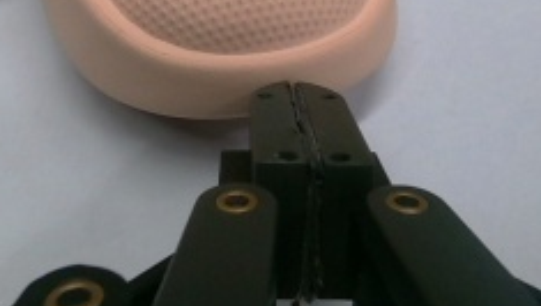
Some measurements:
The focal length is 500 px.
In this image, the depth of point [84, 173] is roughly 11.6 cm.
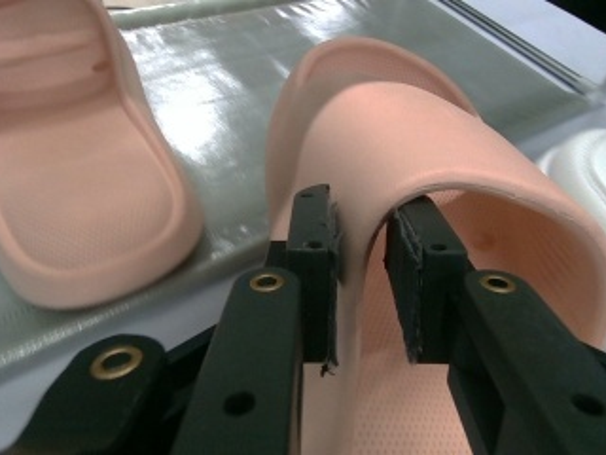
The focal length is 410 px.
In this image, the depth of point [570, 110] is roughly 31.4 cm.
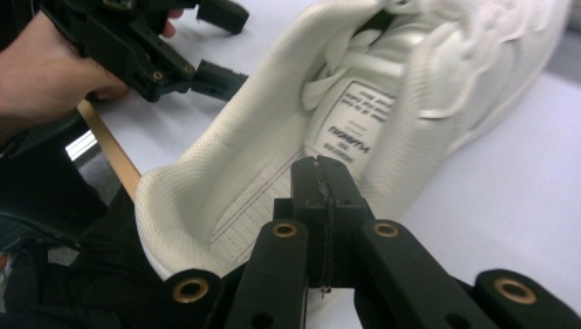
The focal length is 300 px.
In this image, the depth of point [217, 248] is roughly 16.4 cm.
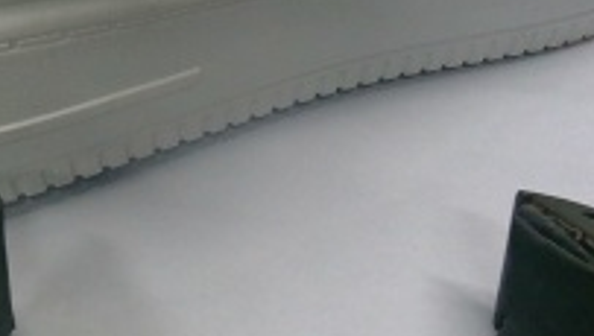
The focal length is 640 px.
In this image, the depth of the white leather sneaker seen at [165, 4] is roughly 9.8 cm.
